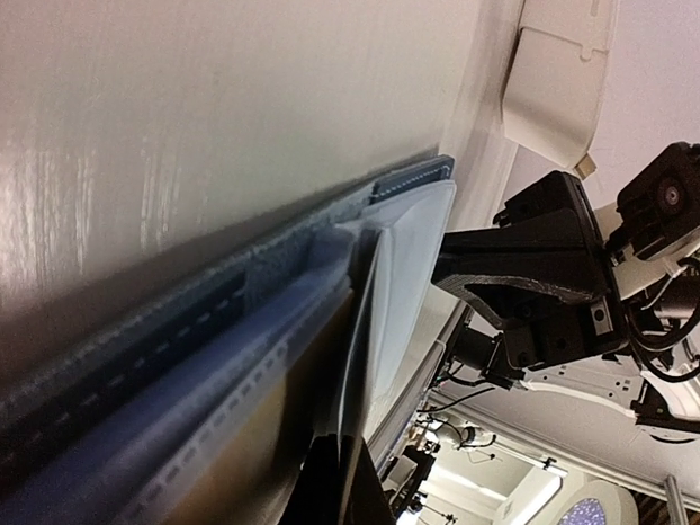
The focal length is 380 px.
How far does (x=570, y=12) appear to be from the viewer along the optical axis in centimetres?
18.3

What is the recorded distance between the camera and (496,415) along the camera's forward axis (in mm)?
828

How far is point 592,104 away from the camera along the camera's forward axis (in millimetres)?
185

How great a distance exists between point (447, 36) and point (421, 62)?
0.020 meters

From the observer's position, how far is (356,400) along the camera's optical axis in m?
0.085

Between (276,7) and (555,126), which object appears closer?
(276,7)

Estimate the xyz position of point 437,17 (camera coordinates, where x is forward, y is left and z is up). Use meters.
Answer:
(0.081, -0.022, 0.061)

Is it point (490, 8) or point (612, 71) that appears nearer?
point (490, 8)

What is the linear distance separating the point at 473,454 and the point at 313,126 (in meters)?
4.397

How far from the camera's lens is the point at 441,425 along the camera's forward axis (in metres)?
2.319

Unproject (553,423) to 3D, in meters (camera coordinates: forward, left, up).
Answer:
(0.767, -0.480, -0.378)

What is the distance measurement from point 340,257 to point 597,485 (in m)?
3.968

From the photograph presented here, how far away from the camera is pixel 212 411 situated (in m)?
0.047

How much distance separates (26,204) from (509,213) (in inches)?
9.24

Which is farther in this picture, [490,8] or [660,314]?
[660,314]

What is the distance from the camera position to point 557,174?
0.607ft

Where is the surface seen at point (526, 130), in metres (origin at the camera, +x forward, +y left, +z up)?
(0.233, -0.120, 0.089)

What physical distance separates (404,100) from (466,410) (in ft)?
2.968

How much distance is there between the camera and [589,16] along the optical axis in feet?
0.582

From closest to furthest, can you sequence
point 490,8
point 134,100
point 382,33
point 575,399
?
point 134,100 < point 382,33 < point 490,8 < point 575,399

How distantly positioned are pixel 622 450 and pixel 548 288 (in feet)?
2.948

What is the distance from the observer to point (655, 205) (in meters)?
0.127

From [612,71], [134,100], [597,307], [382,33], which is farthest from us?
[612,71]
